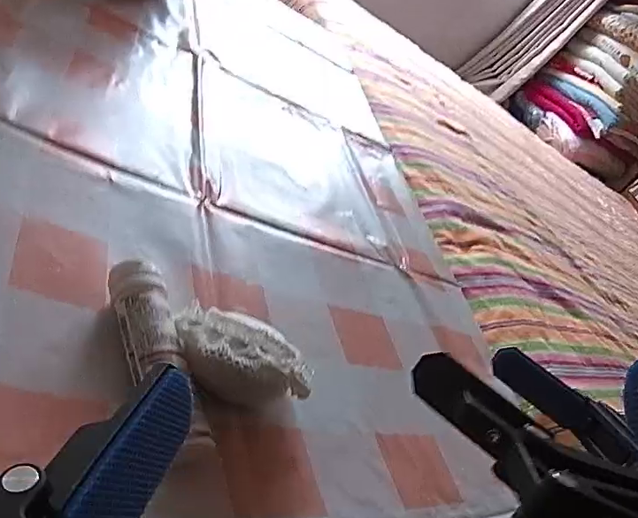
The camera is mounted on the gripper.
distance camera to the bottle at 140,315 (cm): 25.9
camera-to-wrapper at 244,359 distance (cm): 25.0
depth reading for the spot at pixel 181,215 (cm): 37.9
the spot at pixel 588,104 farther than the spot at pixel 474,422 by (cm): 235.0
